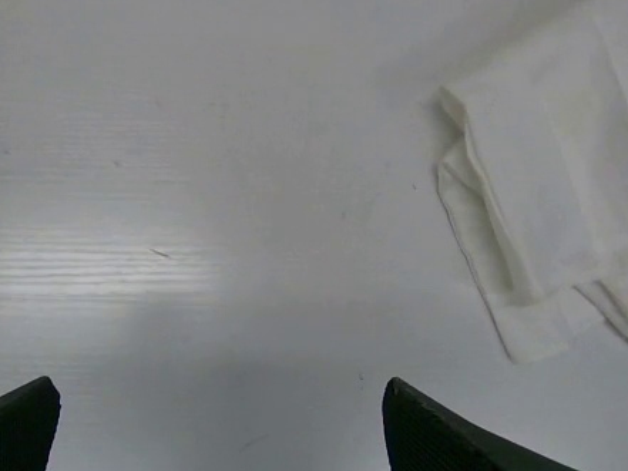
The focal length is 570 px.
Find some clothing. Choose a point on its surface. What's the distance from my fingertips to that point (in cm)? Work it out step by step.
Where the fingertips would meet: at (211, 381), depth ≈ 14.9 cm
Clothing: at (581, 218), depth ≈ 35.1 cm
Forward = object depth − fingertip depth = 35.1 − 14.9 = 20.2 cm
Right of the fingertips ≈ 22.5 cm
Down from the fingertips ≈ -7.9 cm
Total distance = √(forward² + right² + down²) = √(20.2² + 22.5² + (-7.9)²) = 31.3 cm
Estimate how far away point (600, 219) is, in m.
0.35
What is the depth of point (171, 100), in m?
0.33
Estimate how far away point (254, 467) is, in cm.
34.1
